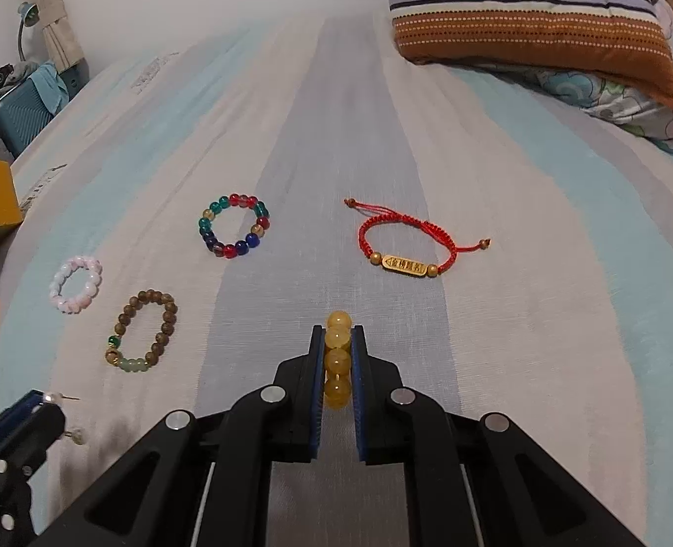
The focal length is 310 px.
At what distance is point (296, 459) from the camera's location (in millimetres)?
67

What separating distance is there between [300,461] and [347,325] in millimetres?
64

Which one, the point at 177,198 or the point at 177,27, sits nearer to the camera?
the point at 177,198

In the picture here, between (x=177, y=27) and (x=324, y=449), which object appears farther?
(x=177, y=27)

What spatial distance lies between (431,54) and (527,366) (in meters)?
0.626

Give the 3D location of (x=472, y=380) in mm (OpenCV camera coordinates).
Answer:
(76, 61, 153)

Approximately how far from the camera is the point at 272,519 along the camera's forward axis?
0.381 ft

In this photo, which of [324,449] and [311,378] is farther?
[324,449]

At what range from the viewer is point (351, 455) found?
13.6cm

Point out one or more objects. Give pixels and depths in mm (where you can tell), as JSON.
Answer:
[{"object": "teal suitcase", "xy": [21, 117]}, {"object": "striped bedsheet", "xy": [556, 216], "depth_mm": 219}, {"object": "floral pillow", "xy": [630, 102]}, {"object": "striped pillow", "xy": [521, 13]}]

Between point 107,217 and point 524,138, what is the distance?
51.3cm

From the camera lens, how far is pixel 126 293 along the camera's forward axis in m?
0.201

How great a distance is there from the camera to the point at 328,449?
5.44 inches

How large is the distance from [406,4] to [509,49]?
0.776 feet

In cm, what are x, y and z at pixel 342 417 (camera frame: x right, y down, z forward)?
(0.3, 7.6, 14.8)

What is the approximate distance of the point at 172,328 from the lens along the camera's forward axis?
18.0 centimetres

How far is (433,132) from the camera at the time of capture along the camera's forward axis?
1.045ft

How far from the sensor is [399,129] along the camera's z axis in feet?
1.064
